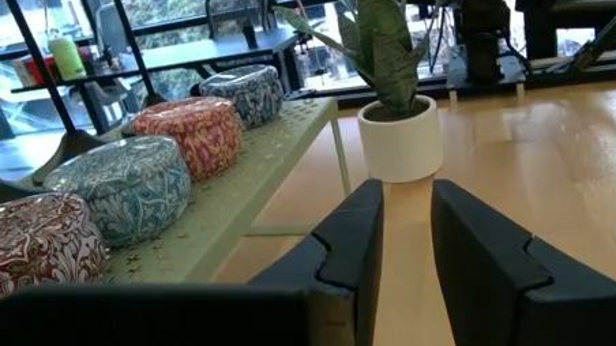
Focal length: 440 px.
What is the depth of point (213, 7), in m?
3.137
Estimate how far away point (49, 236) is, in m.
0.156
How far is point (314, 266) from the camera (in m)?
0.064
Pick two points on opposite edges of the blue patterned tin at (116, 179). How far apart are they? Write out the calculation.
Physical size ≈ 5.2 cm
Edge pixels: (103, 146), (142, 240)
Apparent size = √((142 - 103)² + (240 - 146)²) = 102 px
